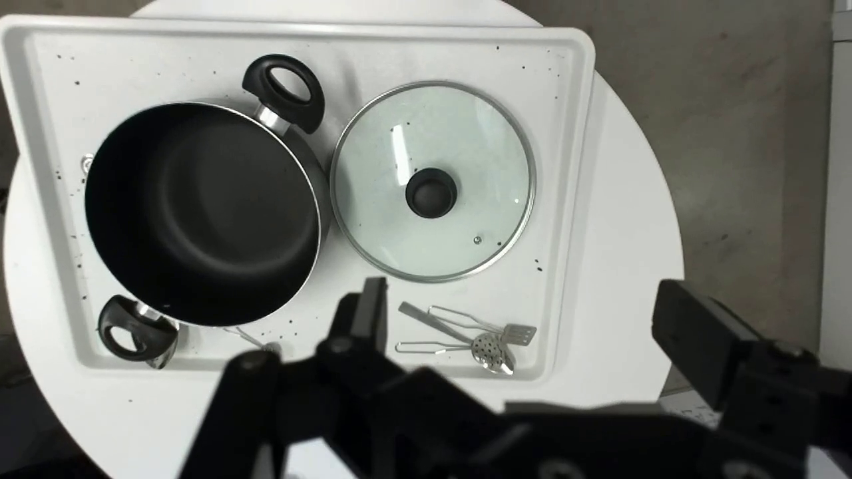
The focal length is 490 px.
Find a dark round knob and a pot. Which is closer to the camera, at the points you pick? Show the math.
Dark round knob: pixel (430, 190), depth: about 53.8 cm
Pot: pixel (208, 203), depth: about 61.4 cm
Compare the depths: 53.8 < 61.4
Closer: dark round knob
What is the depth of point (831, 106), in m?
1.257
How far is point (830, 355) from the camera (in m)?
1.440
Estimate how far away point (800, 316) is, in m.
1.455
